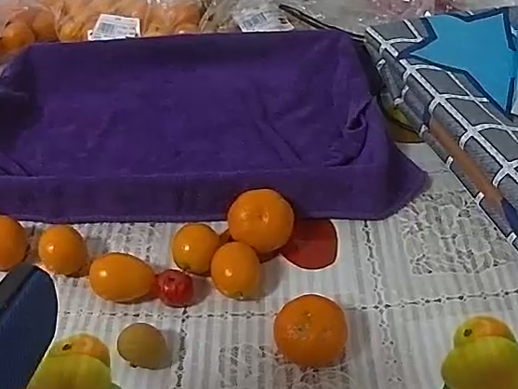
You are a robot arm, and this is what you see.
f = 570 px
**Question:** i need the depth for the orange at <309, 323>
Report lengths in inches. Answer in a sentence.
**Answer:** From the viewpoint of this photo, the orange at <309, 323> is 11.8 in away.

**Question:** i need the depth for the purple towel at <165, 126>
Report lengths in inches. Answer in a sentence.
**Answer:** From the viewpoint of this photo, the purple towel at <165, 126> is 19.3 in away.

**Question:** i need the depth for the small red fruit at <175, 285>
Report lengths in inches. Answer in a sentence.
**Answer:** From the viewpoint of this photo, the small red fruit at <175, 285> is 13.3 in away.

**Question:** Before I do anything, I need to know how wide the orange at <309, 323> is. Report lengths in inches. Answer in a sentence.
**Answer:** The width of the orange at <309, 323> is 1.6 in.

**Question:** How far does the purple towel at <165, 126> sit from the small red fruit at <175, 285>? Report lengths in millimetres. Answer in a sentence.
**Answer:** The direct distance between the small red fruit at <175, 285> and the purple towel at <165, 126> works out to 185 mm.

